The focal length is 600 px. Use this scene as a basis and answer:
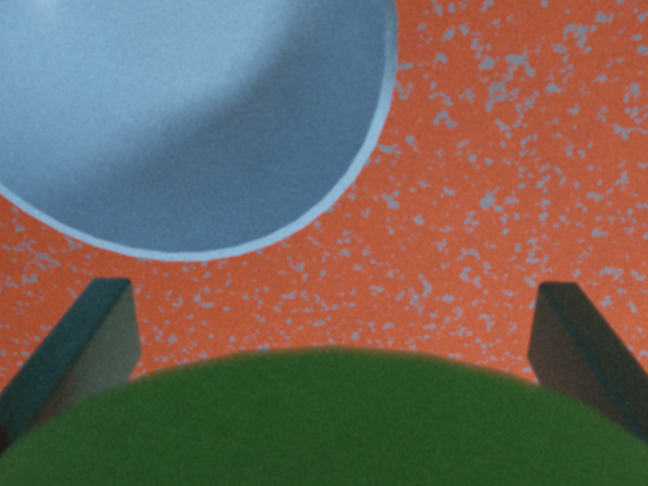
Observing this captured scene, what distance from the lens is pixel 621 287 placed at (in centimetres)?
23.6

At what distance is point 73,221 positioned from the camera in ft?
0.60

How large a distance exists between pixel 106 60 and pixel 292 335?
132 mm

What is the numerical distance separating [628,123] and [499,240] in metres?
0.06

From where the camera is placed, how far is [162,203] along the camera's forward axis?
0.20 meters

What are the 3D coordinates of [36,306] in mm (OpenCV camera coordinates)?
(-123, 27, 261)

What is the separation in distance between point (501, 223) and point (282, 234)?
0.09 meters

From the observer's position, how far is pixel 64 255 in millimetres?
245

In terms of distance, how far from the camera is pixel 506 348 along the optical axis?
0.26 metres

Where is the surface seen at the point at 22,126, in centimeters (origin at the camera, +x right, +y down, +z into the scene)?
(-9.2, -3.6, 18.6)

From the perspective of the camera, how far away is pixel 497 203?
0.22 m

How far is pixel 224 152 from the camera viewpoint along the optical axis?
0.20 metres

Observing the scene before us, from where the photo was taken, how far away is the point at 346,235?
231 mm

